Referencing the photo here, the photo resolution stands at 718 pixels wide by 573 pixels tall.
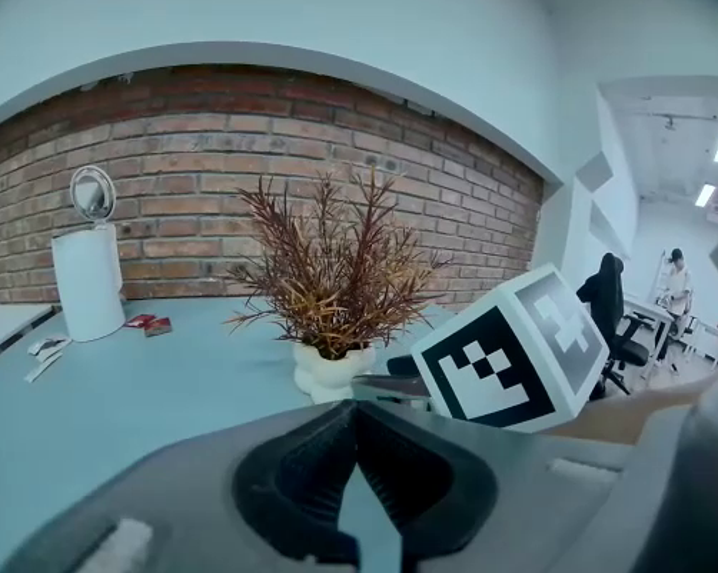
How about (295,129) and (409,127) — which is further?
(409,127)

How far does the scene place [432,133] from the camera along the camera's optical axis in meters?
0.668

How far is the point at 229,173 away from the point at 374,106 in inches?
18.80

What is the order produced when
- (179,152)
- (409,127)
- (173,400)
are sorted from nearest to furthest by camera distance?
1. (173,400)
2. (179,152)
3. (409,127)

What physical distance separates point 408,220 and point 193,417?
0.754 m

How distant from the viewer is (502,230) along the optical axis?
937mm

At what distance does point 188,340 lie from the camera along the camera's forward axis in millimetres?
329

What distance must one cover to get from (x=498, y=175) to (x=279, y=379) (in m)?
1.136

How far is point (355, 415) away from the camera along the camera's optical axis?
0.094m

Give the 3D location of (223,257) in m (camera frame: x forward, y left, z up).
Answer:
(0.536, 0.373, 0.083)

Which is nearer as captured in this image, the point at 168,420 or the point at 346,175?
the point at 168,420

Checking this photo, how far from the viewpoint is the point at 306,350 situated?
23.5 centimetres

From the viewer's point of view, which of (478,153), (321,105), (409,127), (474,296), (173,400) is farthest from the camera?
(474,296)

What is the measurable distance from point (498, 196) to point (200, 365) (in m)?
1.196

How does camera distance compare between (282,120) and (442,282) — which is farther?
(442,282)

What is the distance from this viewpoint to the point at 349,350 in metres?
0.237

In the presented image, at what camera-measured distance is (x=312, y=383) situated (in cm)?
23.9

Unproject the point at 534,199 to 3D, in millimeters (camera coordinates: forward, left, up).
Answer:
(990, -984, 500)

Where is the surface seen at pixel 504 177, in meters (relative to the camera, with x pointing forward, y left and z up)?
(0.856, -0.680, 0.516)

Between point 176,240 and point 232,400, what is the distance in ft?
1.623

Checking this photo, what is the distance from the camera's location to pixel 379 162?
63.2 cm

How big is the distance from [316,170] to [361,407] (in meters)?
0.628

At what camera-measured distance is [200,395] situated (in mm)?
221
